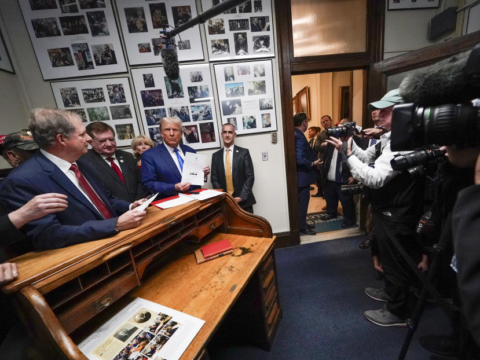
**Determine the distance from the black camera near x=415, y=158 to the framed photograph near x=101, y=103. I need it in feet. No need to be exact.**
approx. 8 ft

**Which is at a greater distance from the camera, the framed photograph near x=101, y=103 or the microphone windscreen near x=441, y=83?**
the framed photograph

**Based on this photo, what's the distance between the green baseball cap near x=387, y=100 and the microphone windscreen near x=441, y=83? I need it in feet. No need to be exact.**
approx. 3 ft

